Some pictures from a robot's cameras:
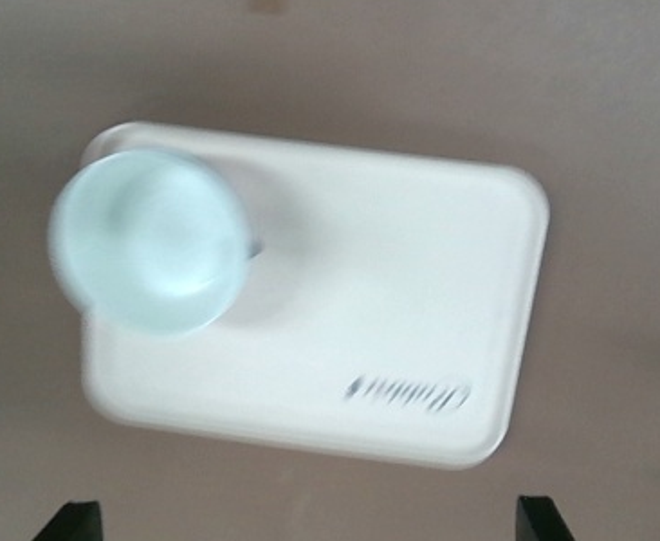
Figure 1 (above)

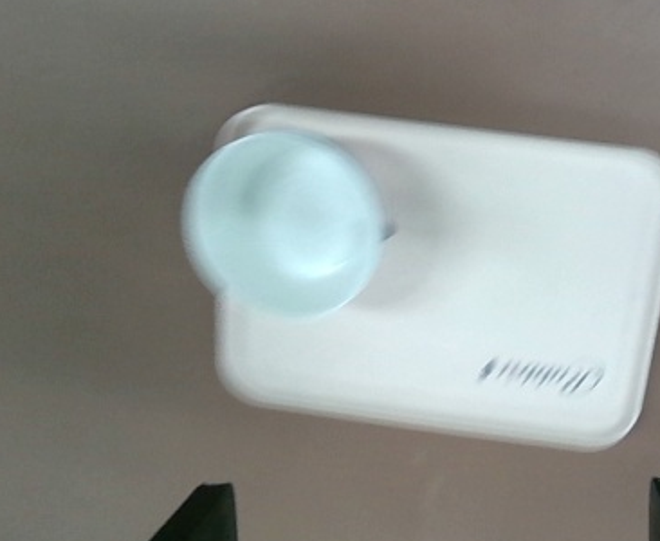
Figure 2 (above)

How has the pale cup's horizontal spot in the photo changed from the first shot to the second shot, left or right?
Right
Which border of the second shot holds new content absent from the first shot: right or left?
Left
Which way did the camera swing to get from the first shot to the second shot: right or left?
Left
